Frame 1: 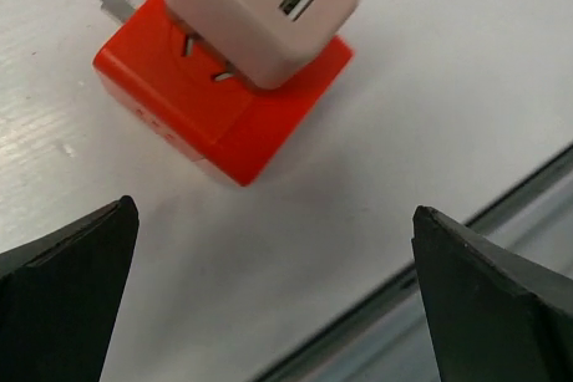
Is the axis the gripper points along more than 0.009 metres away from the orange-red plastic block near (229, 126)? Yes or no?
Yes.
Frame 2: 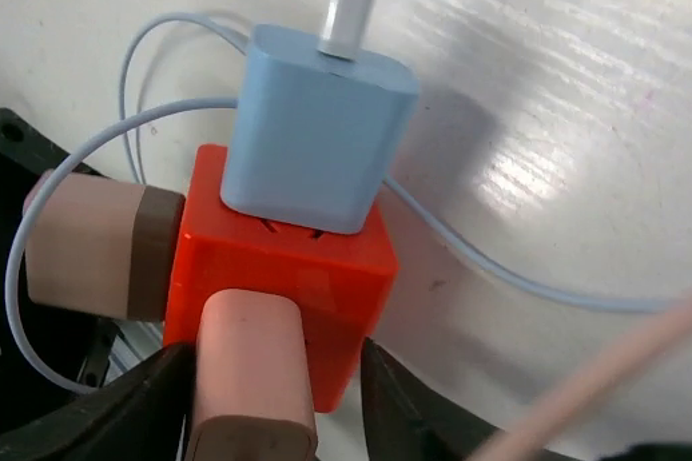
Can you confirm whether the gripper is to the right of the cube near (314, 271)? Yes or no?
No.
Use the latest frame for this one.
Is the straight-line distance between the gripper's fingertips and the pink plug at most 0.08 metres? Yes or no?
Yes.
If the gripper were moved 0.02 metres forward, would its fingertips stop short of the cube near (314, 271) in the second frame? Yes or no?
No.
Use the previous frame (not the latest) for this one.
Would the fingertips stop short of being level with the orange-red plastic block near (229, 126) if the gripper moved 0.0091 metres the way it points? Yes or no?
Yes.
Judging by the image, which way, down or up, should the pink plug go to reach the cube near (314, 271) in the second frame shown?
Up.
